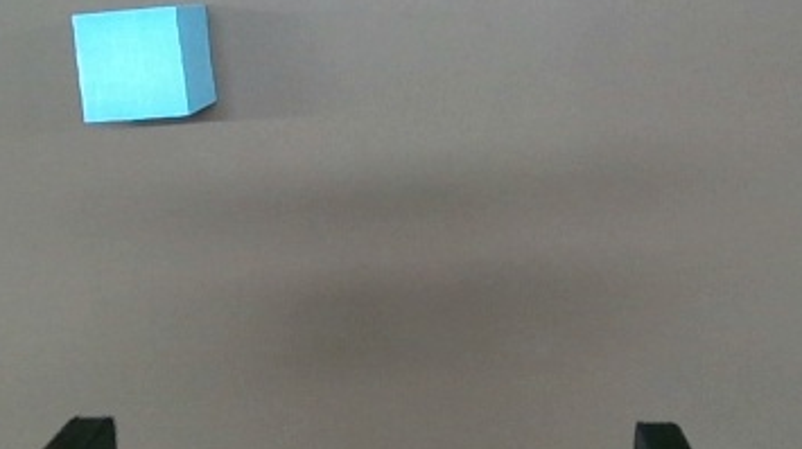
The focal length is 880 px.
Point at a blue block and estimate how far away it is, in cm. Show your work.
Pixel: (143, 59)
Opposite edges: (80, 70), (208, 57)
Apparent size = √((208 - 80)² + (70 - 57)²) = 129 px
Real size ≈ 7.2 cm
Distance from the camera = focal length · real size / apparent size = 880 · 7.2 / 129 = 49.1 cm
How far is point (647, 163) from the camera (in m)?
0.555
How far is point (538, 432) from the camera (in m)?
0.584
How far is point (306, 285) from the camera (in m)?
0.568
